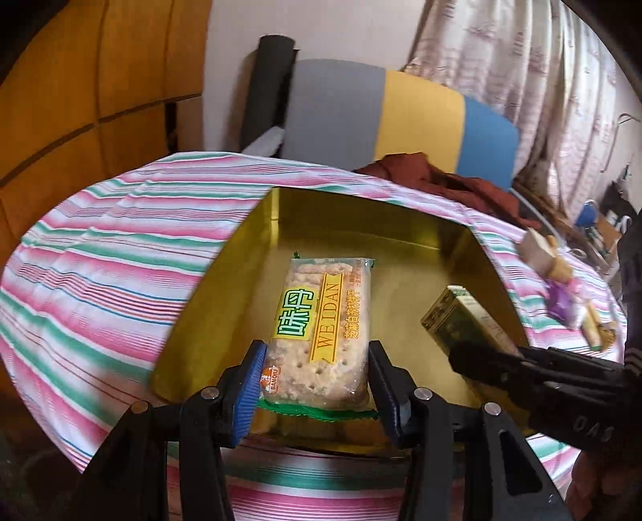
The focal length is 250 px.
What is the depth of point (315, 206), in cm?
30.4
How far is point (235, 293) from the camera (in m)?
0.225
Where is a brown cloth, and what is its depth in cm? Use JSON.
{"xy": [411, 170], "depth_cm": 57.2}
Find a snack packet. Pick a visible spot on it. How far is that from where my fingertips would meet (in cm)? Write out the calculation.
Where the fingertips would meet: at (315, 344), depth: about 13.1 cm
Snack packet: at (315, 371), depth: about 10.3 cm
Forward = object depth - fingertip depth = 10.3 - 13.1 = -2.8 cm
Right of the fingertips: about 0.0 cm
Down from the fingertips: about 0.6 cm
Straight-line distance = sqrt(forward^2 + right^2 + down^2) = sqrt((-2.8)^2 + 0.0^2 + 0.6^2) = 2.9 cm
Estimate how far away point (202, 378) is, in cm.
16.2
